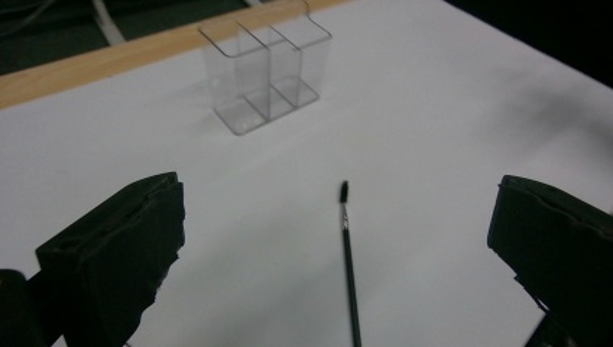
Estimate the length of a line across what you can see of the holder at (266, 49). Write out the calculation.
True size: about 13.5 cm
Edges: (210, 83), (328, 46)
Size in pixels = sqrt((328 - 210)^2 + (83 - 46)^2) = 124 px
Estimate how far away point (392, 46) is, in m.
0.501
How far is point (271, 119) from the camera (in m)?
0.371
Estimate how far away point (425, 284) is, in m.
0.276
